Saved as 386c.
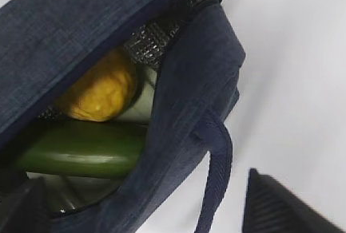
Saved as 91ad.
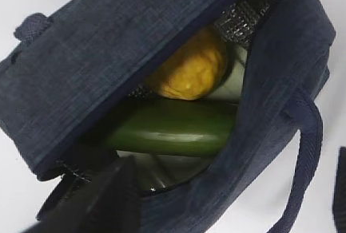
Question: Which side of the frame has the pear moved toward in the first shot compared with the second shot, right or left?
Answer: Left.

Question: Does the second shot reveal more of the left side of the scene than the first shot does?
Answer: Yes.

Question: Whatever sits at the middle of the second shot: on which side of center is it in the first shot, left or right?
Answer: Left.

